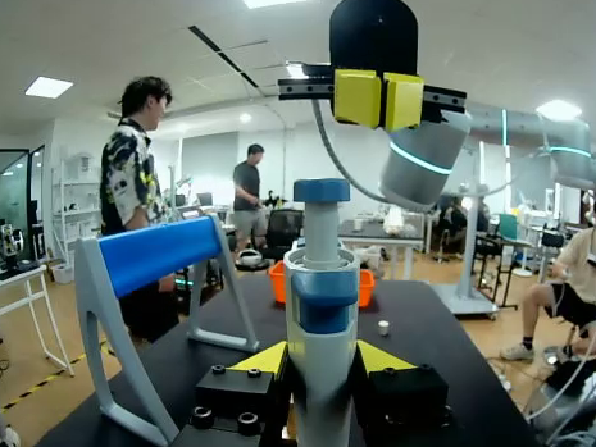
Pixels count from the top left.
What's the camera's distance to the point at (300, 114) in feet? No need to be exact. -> 16
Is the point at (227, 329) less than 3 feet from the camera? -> Yes
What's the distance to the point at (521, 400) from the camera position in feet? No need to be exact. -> 3
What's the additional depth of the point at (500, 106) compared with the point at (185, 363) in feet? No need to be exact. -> 9
